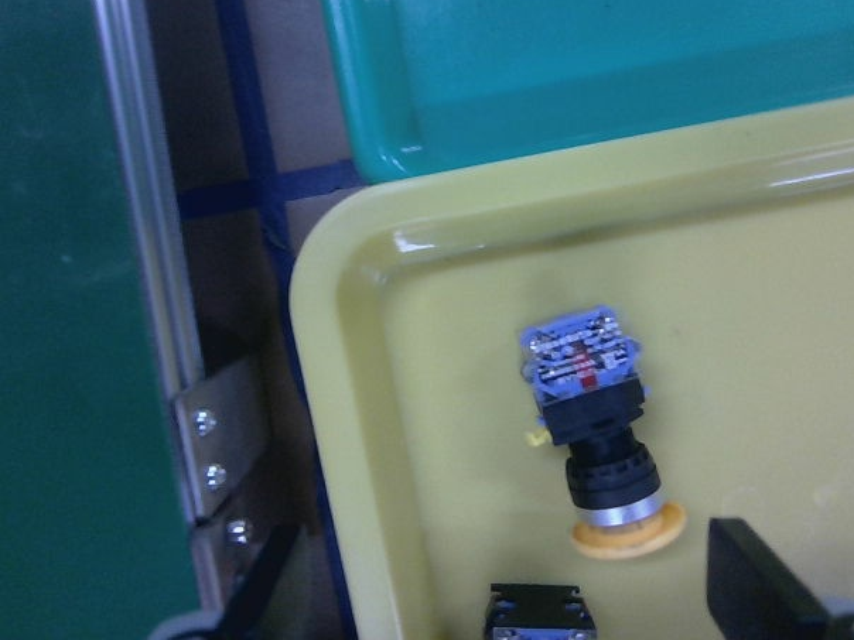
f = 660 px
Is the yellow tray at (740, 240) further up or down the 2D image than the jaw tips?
up
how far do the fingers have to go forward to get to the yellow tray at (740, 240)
3 inches
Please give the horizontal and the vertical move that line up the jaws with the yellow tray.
3 inches to the right and 3 inches up
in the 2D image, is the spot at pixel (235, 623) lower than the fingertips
yes
